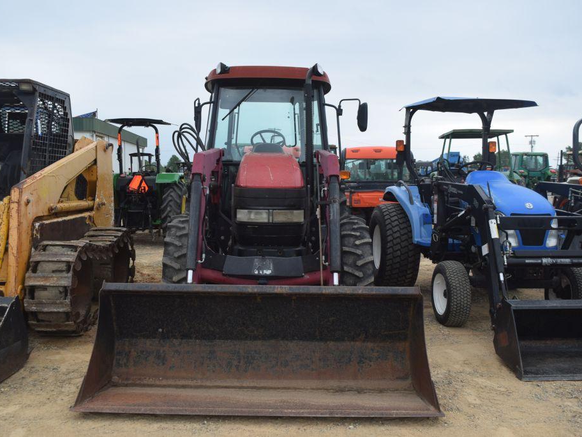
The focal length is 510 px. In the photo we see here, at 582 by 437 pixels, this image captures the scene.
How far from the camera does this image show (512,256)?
4.52m

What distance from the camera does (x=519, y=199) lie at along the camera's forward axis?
5.05 m

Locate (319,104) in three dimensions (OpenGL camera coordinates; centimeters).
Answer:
(29, 116, -522)

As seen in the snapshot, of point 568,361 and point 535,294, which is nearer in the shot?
point 568,361

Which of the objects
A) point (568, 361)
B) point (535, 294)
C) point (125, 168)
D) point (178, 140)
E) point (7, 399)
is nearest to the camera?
point (7, 399)

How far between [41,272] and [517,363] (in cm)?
371

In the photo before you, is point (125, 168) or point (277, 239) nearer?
point (277, 239)

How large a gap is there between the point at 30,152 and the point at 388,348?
370 cm

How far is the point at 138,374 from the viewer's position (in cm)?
339

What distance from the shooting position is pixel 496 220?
4517 millimetres

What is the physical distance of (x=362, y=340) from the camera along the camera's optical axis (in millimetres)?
3511

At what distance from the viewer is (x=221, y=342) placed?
3.50 m

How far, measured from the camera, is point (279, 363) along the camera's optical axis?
3437mm

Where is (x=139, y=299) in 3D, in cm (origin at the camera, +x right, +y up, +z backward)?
(-105, -56, -352)

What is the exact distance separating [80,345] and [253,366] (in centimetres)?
184

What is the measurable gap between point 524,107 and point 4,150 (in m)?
5.95

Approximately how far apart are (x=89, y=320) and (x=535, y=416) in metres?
3.65

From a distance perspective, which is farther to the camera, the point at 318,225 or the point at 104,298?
the point at 318,225

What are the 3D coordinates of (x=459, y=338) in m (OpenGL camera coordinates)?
(1.57, -1.12, -4.82)

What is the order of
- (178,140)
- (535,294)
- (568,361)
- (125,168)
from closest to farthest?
(568,361)
(178,140)
(535,294)
(125,168)

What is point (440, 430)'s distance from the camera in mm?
3012

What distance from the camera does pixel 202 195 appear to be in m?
4.27

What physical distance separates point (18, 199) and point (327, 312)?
262cm
